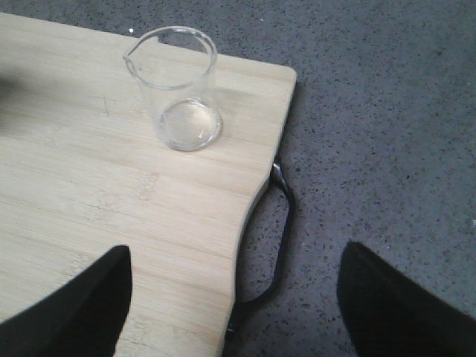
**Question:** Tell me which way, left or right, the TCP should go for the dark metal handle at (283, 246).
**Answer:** Right.

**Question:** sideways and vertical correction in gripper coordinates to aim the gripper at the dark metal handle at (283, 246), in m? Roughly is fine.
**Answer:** Right 0.02 meters / down 0.04 meters.

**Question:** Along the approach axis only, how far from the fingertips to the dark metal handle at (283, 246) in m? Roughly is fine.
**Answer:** About 0.08 meters.

